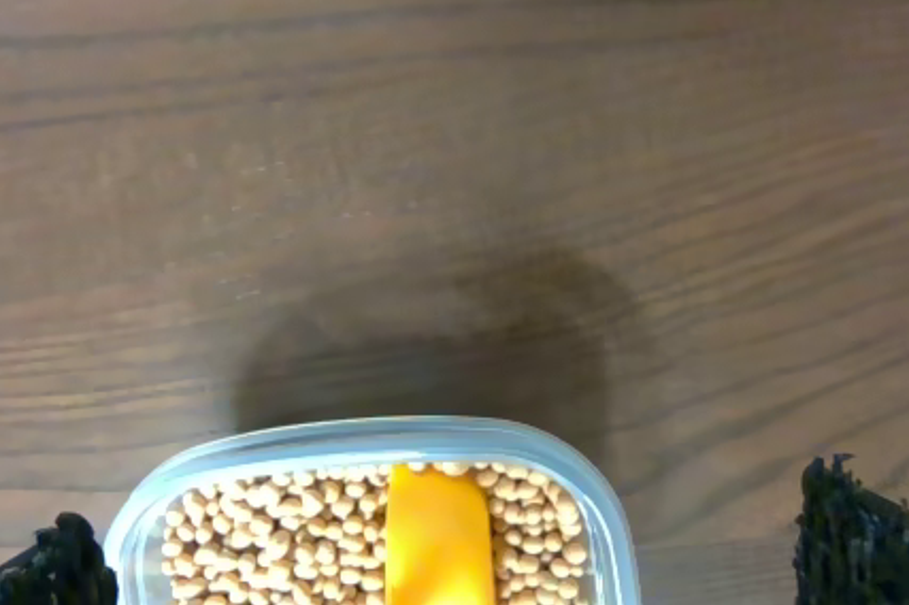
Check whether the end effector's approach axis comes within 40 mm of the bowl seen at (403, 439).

no

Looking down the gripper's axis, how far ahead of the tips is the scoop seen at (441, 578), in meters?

0.083

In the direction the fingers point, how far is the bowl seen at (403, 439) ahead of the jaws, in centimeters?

10.1

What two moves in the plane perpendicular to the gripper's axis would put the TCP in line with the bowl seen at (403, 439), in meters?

0.008 left / 0.050 down

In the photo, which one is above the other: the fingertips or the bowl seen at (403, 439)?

the bowl seen at (403, 439)

